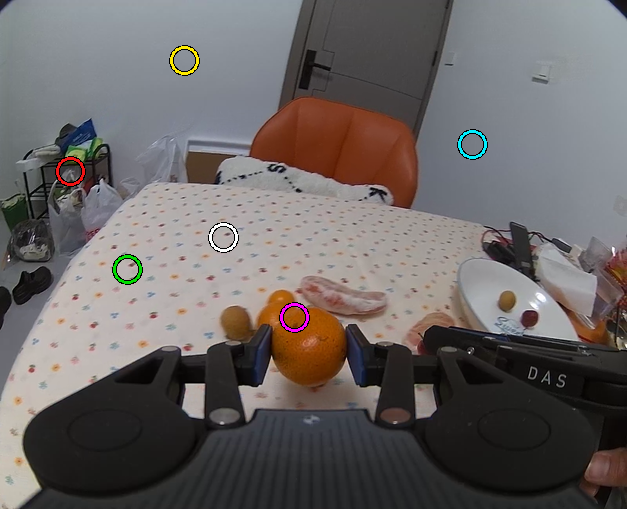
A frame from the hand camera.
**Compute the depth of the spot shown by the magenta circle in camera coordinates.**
approximately 14.5cm

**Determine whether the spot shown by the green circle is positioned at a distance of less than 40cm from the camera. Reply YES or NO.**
YES

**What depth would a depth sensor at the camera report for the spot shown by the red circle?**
approximately 119.2cm

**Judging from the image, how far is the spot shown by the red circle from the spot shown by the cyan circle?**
approximately 219.5cm

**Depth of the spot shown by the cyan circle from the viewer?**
approximately 121.1cm

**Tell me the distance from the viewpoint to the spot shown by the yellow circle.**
approximately 120.4cm

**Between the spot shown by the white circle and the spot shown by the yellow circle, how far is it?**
approximately 149.3cm

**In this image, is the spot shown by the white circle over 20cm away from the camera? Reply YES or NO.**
YES

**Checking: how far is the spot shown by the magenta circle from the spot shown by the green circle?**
approximately 21.6cm

